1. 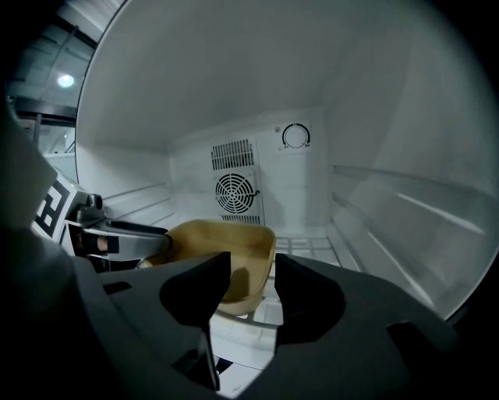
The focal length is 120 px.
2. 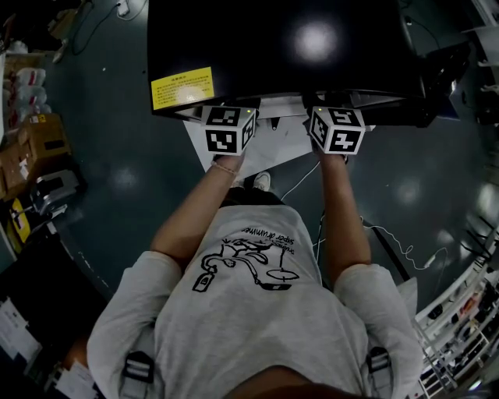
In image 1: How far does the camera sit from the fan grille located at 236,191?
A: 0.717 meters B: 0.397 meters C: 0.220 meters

C: 0.220 meters

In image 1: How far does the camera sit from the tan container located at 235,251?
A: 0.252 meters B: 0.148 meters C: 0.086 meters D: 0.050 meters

B: 0.148 meters

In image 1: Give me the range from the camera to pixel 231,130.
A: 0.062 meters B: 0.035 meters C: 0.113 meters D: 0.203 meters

D: 0.203 meters

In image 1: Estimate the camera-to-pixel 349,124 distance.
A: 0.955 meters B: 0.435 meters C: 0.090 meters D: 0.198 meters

C: 0.090 meters

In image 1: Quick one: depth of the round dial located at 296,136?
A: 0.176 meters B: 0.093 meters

A: 0.176 meters

